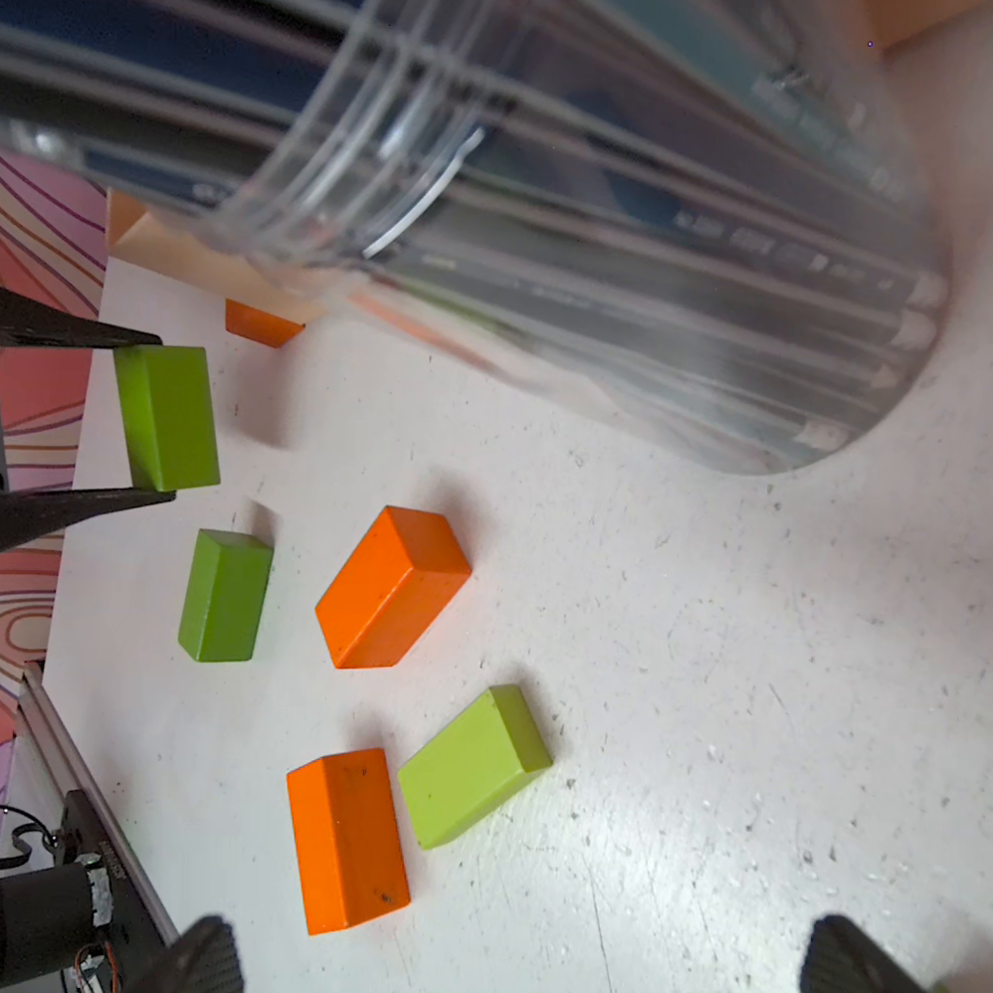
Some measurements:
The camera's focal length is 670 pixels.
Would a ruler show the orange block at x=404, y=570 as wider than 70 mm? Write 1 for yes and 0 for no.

0

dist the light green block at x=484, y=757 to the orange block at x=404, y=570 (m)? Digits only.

0.067

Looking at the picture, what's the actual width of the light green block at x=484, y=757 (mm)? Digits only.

32

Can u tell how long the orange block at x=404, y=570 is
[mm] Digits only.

68

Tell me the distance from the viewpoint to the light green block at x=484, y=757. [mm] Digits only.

227

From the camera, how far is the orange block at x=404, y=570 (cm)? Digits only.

23.9

